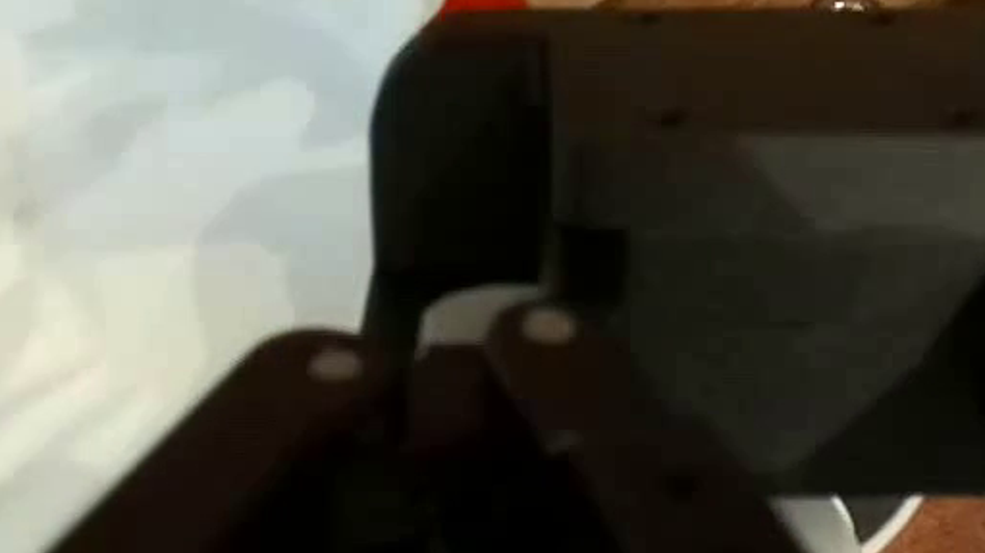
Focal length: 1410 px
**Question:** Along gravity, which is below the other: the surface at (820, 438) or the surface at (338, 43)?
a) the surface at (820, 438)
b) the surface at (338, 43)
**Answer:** b

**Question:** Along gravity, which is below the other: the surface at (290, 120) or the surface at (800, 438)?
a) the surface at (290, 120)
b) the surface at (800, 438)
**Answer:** a

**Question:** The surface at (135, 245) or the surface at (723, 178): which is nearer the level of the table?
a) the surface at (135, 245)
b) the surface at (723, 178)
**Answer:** a

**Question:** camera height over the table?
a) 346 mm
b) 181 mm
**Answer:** a

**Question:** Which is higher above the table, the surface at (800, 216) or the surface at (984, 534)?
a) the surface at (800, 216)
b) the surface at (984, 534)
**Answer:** a

